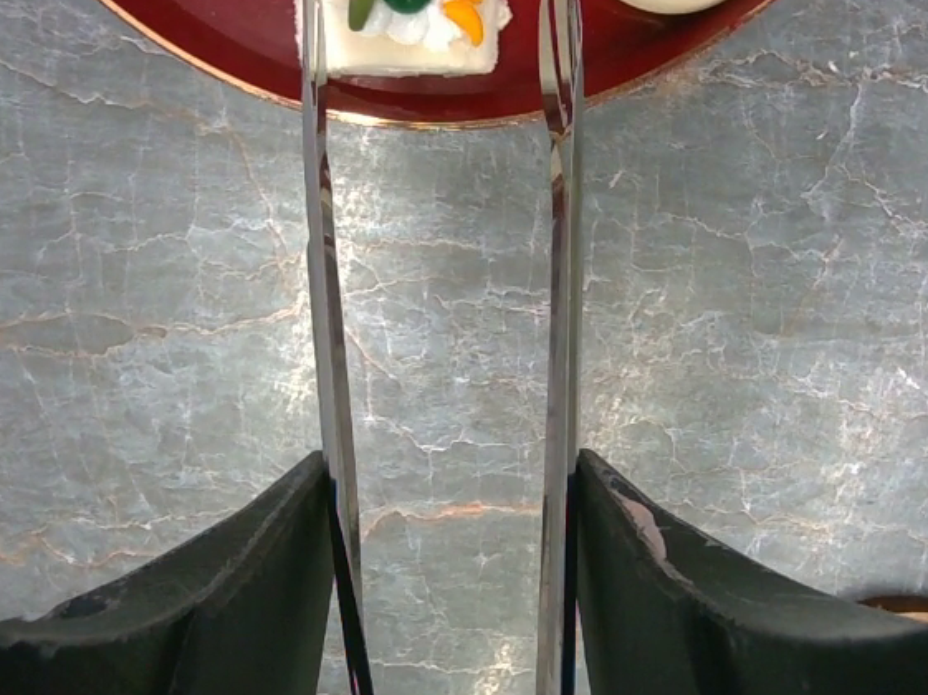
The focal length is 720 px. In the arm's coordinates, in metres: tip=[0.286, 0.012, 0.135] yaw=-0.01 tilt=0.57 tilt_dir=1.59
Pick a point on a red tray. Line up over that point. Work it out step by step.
Red tray: at (219, 17)
Where the gripper would land: (459, 322)
Offset right in the image ~ -0.076 m
Offset up in the image ~ 0.103 m
Image right, in the arm's axes = (cos(yaw), sin(yaw)) = (cos(-0.01), sin(-0.01)) = (1.000, -0.010)
Image up, in the arm's axes = (-sin(yaw), cos(yaw)) = (0.010, 1.000)
Move = offset right * image right + offset up * image up = -0.076 * (1.000, -0.010) + 0.103 * (0.010, 1.000) = (-0.075, 0.104) m
Target = tip + move = (0.286, 0.012) + (-0.075, 0.104) = (0.211, 0.116) m
Distance to move = sqrt((-0.075)**2 + 0.104**2) = 0.128 m
Lined up before moving (within 0.02 m)? 0.128 >= 0.02, so no
